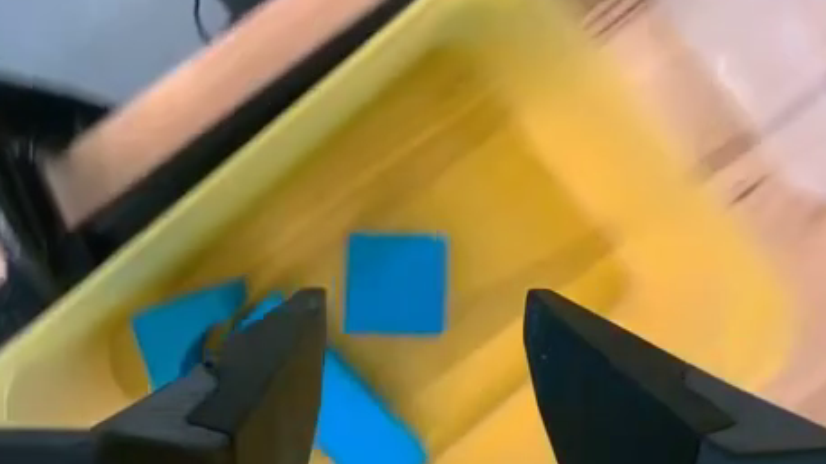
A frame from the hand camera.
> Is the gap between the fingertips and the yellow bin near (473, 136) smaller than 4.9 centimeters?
No
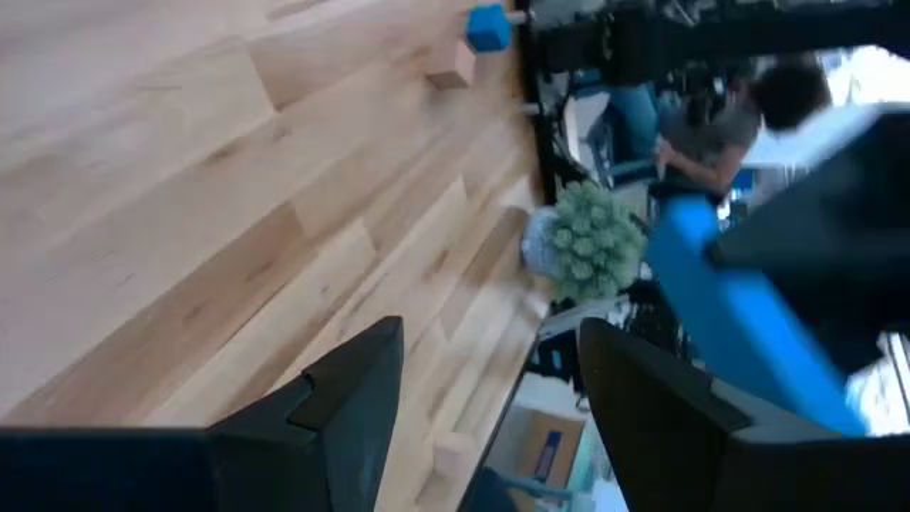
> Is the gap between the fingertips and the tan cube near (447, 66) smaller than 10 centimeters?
No
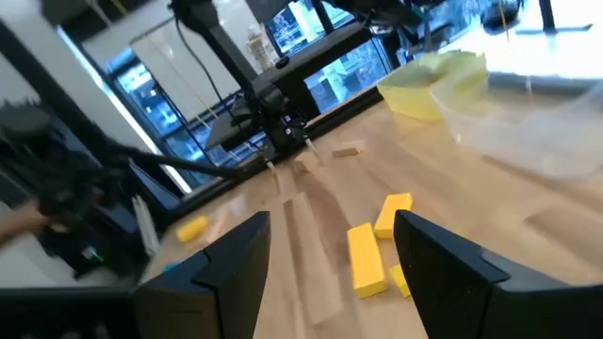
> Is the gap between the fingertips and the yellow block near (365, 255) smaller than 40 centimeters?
Yes
